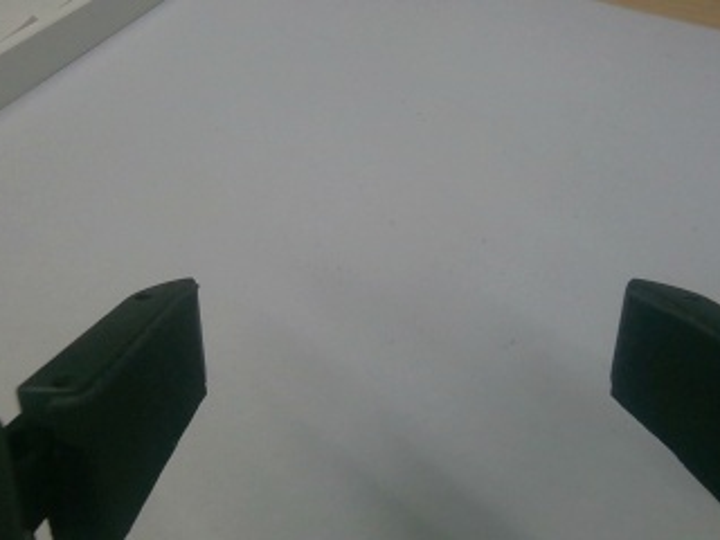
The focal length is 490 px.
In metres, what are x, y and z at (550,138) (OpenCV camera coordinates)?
(0.088, -0.061, 0.228)

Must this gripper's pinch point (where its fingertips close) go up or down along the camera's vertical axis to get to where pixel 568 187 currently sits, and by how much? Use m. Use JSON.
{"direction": "up", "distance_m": 0.041}

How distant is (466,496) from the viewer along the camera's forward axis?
0.447ft

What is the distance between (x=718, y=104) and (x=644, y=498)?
0.654 feet

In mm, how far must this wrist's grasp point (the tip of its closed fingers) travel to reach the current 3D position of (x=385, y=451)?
58

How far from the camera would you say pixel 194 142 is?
0.805 ft

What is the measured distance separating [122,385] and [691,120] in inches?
10.37

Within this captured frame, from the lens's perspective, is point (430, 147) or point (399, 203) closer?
point (399, 203)

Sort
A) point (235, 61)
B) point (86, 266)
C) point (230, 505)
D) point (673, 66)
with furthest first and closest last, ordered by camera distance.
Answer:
point (235, 61) > point (673, 66) > point (86, 266) > point (230, 505)

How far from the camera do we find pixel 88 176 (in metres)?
0.23

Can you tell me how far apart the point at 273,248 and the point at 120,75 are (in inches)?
7.17

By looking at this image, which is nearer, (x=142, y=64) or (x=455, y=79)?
(x=455, y=79)

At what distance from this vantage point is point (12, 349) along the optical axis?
175 millimetres

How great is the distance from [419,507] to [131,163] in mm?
203

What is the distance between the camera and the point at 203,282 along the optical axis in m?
0.19

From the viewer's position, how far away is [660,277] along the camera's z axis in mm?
177

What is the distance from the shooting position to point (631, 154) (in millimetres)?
218

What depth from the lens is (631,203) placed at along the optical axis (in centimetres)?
20.0

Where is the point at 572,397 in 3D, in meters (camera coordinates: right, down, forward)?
(0.066, 0.039, 0.152)

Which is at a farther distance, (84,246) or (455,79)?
(455,79)

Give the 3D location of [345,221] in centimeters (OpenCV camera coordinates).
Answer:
(-0.6, -2.0, 20.4)

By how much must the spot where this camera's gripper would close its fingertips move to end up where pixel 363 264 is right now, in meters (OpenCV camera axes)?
(-0.006, -0.009, 0.077)

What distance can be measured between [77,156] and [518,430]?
23.9 centimetres

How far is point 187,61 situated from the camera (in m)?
0.30

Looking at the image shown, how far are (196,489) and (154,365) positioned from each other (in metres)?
0.09

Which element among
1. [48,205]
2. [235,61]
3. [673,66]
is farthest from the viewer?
[235,61]

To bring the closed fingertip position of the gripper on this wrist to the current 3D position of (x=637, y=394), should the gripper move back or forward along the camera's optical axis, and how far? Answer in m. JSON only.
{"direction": "back", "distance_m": 0.023}
